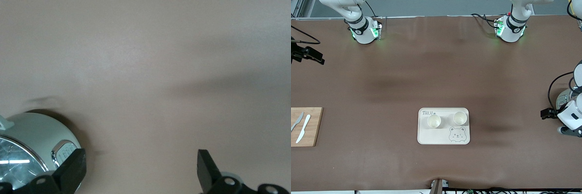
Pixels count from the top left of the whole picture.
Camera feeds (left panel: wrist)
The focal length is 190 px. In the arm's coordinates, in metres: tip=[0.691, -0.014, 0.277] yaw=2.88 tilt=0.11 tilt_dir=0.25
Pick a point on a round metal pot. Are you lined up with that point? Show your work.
Round metal pot: pixel (29, 149)
Going straight down, the gripper lands at: (160, 97)
Offset right in the picture ≈ -0.235 m
Offset up in the picture ≈ -0.072 m
Picture right, in the arm's axes = (cos(yaw), sin(yaw)) = (cos(2.88), sin(2.88)) = (-0.966, 0.259)
Picture up, in the arm's axes = (-sin(yaw), cos(yaw)) = (-0.259, -0.966)
Move = offset right * picture right + offset up * picture up = -0.235 * (-0.966, 0.259) + (-0.072) * (-0.259, -0.966) = (0.246, 0.009) m
Target = tip + move = (0.691, -0.014) + (0.246, 0.009) = (0.937, -0.005) m
Distance to move = sqrt(0.246^2 + 0.009^2) = 0.246 m
Lined up (within 0.02 m)? 0.246 >= 0.02, so no
